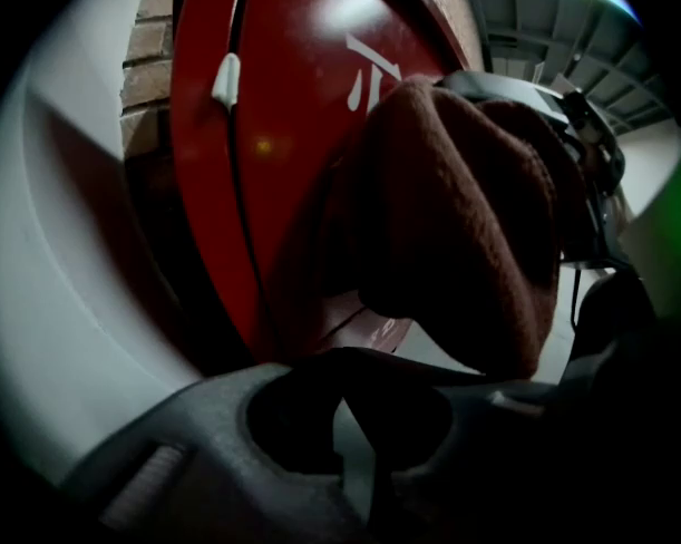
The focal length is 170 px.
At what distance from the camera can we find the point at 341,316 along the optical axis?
0.423ft

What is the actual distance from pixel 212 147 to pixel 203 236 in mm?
26

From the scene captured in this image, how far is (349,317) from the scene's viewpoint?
0.455 ft

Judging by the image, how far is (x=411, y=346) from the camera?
48.3cm

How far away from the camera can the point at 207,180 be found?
0.036 m

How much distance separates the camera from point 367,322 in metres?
0.175

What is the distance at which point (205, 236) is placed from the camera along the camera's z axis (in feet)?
0.142

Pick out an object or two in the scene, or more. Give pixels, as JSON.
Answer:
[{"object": "white curved wall", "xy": [65, 265]}, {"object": "red box", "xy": [288, 132]}, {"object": "cloth", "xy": [466, 221]}]

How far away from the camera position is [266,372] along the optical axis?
0.067m

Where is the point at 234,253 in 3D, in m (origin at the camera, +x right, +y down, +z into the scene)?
(-0.037, -0.006, 0.053)

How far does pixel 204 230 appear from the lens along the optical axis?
42 mm

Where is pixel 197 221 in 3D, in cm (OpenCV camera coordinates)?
(-4.2, -1.5, 3.9)
